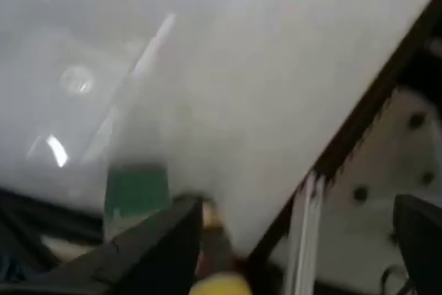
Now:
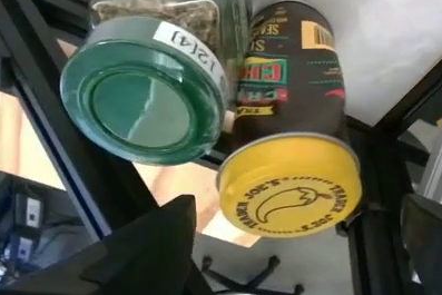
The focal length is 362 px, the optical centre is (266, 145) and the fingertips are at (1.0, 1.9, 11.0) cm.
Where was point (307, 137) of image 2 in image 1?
[219, 274]
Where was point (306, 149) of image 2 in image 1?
[222, 284]
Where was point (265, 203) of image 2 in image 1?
out of view
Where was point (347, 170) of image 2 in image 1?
[242, 289]
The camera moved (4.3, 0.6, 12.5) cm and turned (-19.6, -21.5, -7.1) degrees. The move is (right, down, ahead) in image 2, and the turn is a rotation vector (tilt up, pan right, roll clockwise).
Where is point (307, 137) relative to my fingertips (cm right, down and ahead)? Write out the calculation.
Match in image 1: (219, 274)
Lens distortion: small
Without the rotation = (219, 274) rotated by (19.6, 21.5, 7.1) degrees = (349, 147)
Disparity in x = 349 − 307 = 42 px
Pixels from centre = 349 − 266 = 83 px
Depth = (focal length × move right − pixels from centre × move ahead) ÷ disparity = (362 × 4.3 − 83 × 12.5) ÷ 42 = (1556.6 − 1037.5) ÷ 42 = 519.1 ÷ 42 = 12.4 cm
Right of the camera = (x − centre x) × depth ÷ focal length = (307 − 266) × 12.4 ÷ 362 = 1.4 cm
Down from the camera = (y − centre y) × depth ÷ focal length = (137 − 145) × 12.4 ÷ 362 = -0.3 cm
Offset = (right, down, depth) − fingertips = (1.4, -0.3, 12.4) − (1.0, 1.9, 11.0) = (0.4, -2.2, 1.4) cm
Would closing now pinch that exact spot? no
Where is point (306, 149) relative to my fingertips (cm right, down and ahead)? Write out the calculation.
Match in image 1: (222, 284)
Lens distortion: small
Without the rotation = (222, 284) rotated by (19.6, 21.5, 7.1) degrees = (351, 156)
Disparity in x = 351 − 306 = 45 px
Pixels from centre = 351 − 266 = 85 px
Depth = (focal length × move right − pixels from centre × move ahead) ÷ disparity = (362 × 4.3 − 85 × 12.5) ÷ 45 = (1556.6 − 1062.5) ÷ 45 = 494.1 ÷ 45 = 11.0 cm
Right of the camera = (x − centre x) × depth ÷ focal length = (306 − 266) × 11.0 ÷ 362 = 1.2 cm
Down from the camera = (y − centre y) × depth ÷ focal length = (149 − 145) × 11.0 ÷ 362 = 0.1 cm
Offset = (right, down, depth) − fingertips = (1.2, 0.1, 11.0) − (1.0, 1.9, 11.0) = (0.2, -1.8, 0.0) cm
Would closing now pinch that exact spot? maybe
